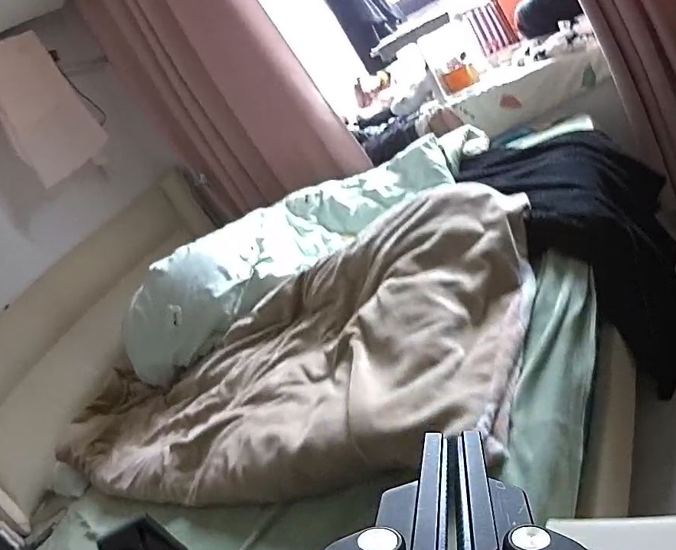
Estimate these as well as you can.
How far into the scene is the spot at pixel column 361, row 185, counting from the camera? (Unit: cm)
Approximately 145.5 centimeters.
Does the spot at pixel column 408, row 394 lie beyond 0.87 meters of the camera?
no
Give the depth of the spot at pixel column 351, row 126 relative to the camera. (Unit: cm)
234.3 centimeters from the camera.
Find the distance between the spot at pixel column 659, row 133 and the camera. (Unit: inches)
Around 45.2 inches.
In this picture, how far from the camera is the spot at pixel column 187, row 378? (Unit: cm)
Roughly 122.8 centimeters from the viewpoint.
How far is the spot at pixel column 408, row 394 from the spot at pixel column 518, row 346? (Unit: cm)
approx 15.8 centimeters
